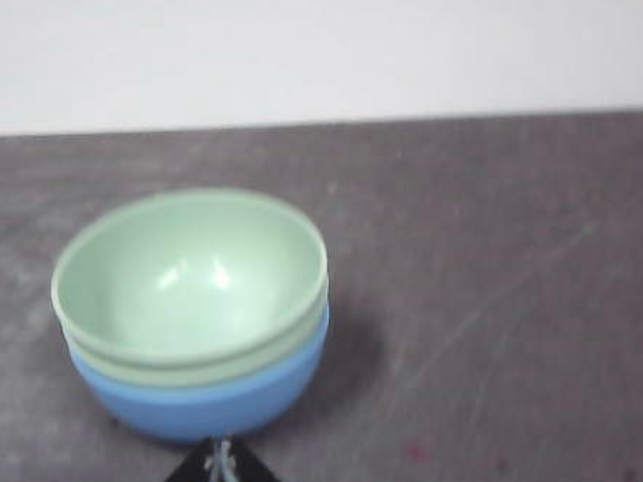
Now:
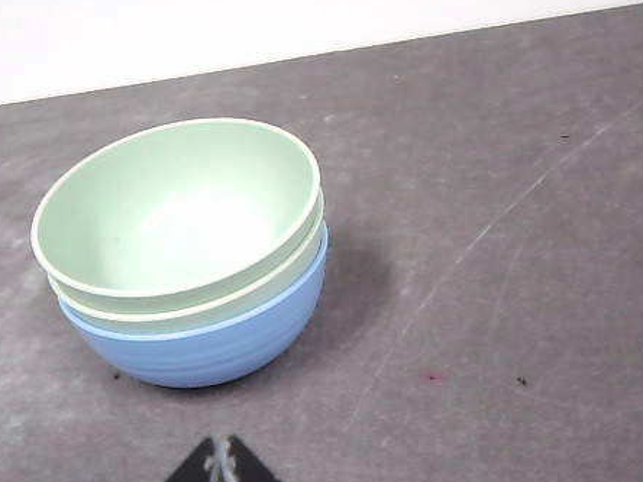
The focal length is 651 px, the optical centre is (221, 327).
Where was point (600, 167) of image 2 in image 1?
[584, 265]
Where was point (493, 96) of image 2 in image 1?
[489, 184]
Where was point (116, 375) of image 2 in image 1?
[114, 421]
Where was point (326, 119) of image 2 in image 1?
[330, 188]
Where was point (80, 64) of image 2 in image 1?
[98, 107]
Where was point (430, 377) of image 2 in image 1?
[416, 454]
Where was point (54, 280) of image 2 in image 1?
[68, 332]
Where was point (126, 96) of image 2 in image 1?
[140, 142]
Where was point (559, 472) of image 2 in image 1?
out of view
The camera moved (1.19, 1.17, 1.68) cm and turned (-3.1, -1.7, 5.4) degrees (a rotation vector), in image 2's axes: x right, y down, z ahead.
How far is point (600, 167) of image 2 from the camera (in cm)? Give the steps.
Same point in image 1: (584, 265)
Lens distortion: small
With the camera's turn undone = (584, 265) rotated by (3.1, 1.7, -5.4) degrees = (603, 192)
Shift in y = 192 - 167 = 25 px
Pixels from centre = 192 - 327 = -135 px
Depth = (focal length × move down - pixels from centre × move ahead) / shift = (651 × 1.17 - (-135) × 1.68) / 25 = (761.67 - (-226.8)) / 25 = 988.47 / 25 = 39.5 cm
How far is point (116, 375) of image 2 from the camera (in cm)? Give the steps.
Same point in image 1: (114, 421)
Lens distortion: small
With the camera's turn undone = (114, 421) rotated by (3.1, 1.7, -5.4) degrees = (142, 394)
Shift in x = 142 - 116 = 26 px
Pixels from centre = 142 - 221 = -79 px
Depth = (focal length × move right - pixels from centre × move ahead) / shift = (651 × 1.19 - (-79) × 1.68) / 26 = (774.69 - (-132.72)) / 26 = 907.41 / 26 = 34.9 cm
